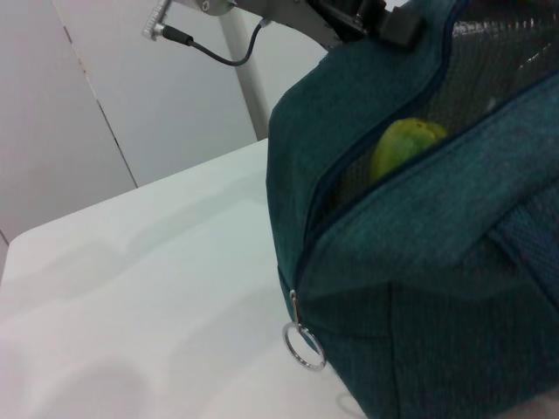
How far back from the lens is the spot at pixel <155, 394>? 382 millimeters.
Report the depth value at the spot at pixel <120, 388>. 397 millimeters.
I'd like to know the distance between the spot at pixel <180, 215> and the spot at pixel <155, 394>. 293 millimeters.
